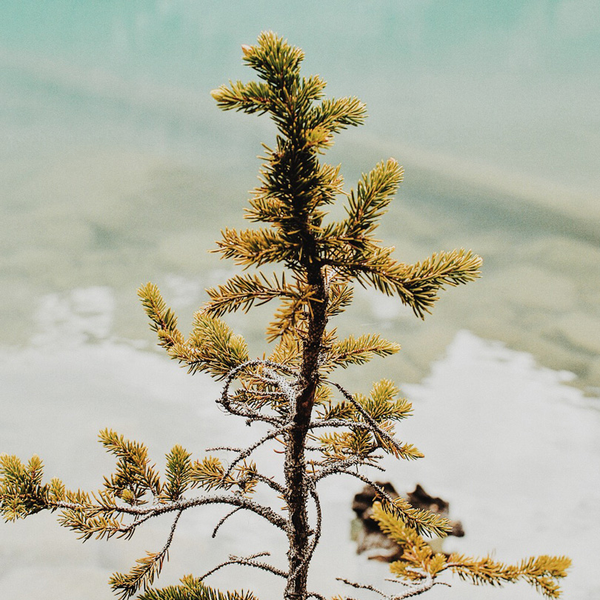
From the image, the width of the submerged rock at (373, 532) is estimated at 19 cm.
